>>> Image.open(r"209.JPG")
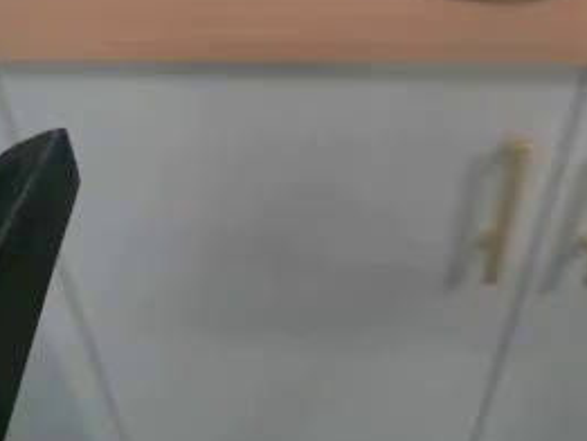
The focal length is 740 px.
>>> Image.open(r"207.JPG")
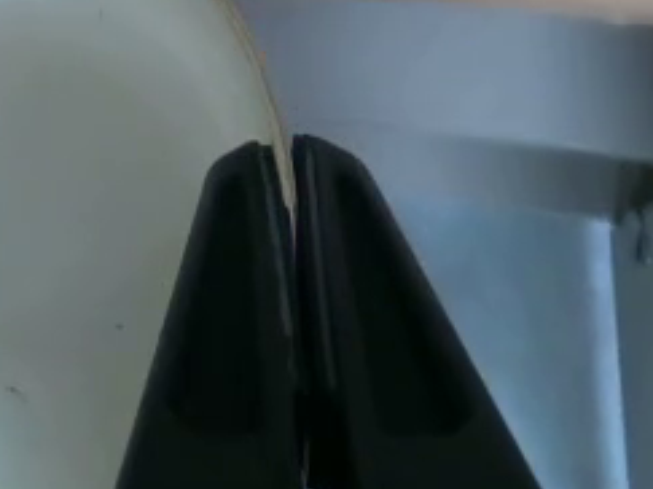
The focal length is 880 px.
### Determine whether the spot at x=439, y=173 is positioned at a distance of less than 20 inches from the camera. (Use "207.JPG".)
No

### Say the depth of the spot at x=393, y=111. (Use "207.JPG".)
23.5 inches

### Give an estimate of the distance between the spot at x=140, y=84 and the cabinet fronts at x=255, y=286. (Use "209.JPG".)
8.8 inches

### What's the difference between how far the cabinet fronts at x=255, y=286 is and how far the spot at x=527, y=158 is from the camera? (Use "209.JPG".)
4.7 inches

